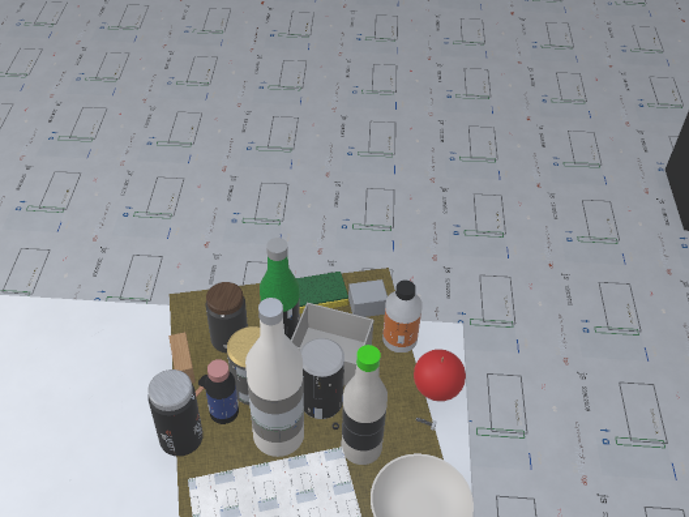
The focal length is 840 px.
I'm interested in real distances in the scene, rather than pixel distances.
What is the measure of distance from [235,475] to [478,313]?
1302 millimetres

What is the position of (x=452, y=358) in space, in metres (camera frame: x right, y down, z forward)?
(0.161, 0.149, 1.272)

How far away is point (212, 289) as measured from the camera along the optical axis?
1.29m

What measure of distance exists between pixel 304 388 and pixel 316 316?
0.16 m

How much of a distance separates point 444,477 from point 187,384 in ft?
1.26

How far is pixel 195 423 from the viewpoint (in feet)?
3.90

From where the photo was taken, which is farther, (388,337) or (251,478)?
(388,337)

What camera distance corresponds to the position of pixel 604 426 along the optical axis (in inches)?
84.70

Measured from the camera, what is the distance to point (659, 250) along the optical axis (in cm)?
255.9

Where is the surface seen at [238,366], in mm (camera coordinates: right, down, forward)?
(-154, 155, 1212)

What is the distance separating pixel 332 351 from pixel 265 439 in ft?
0.51

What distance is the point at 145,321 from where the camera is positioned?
1.39 m

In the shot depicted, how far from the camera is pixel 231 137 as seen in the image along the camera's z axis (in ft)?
9.39

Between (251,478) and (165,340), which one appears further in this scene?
(165,340)

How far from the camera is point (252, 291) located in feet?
4.72

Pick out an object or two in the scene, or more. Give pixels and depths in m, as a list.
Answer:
- block (182, 354): 1.298 m
- sponge (322, 290): 1.412 m
- bottle (364, 409): 1.122 m

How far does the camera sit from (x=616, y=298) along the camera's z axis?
2.43m
